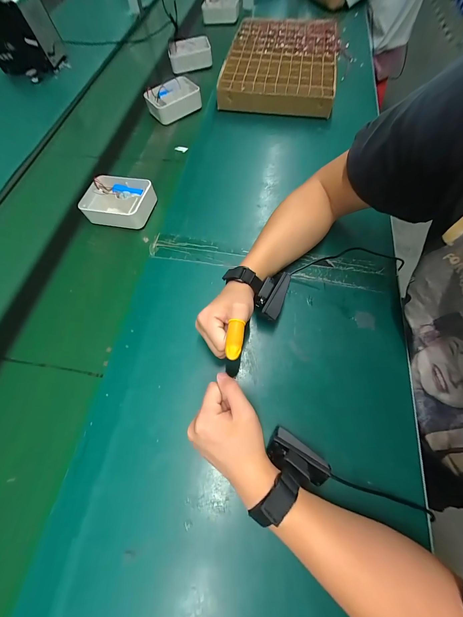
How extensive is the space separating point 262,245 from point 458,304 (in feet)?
0.811

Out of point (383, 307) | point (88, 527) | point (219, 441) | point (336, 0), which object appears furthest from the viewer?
point (336, 0)

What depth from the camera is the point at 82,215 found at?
1.546 feet

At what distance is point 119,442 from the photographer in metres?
0.311

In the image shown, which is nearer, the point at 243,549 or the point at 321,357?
the point at 243,549

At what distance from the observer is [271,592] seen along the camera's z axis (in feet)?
0.847

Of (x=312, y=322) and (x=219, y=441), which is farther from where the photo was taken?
(x=312, y=322)

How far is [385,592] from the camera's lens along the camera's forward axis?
0.685ft

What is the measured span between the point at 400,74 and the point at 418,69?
10.0 cm

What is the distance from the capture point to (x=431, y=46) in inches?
40.78

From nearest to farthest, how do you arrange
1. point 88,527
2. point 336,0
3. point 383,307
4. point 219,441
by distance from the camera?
point 219,441 < point 88,527 < point 383,307 < point 336,0

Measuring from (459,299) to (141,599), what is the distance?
47.5 cm

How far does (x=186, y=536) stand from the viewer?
0.273 meters

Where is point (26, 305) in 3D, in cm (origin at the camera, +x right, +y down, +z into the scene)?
(-37.2, -0.5, 42.8)

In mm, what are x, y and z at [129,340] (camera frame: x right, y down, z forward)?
(-161, 50, 372)

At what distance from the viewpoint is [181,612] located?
251mm

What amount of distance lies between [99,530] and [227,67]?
917 mm

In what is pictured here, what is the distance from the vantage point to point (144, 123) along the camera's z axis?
0.604 meters

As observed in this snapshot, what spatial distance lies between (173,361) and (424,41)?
165.7 centimetres

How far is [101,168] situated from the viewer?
57.9 cm

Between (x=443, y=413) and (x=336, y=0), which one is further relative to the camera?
(x=336, y=0)

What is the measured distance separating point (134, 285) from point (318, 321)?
1.043 feet

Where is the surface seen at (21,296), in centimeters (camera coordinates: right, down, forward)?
(-38.7, -2.1, 43.5)
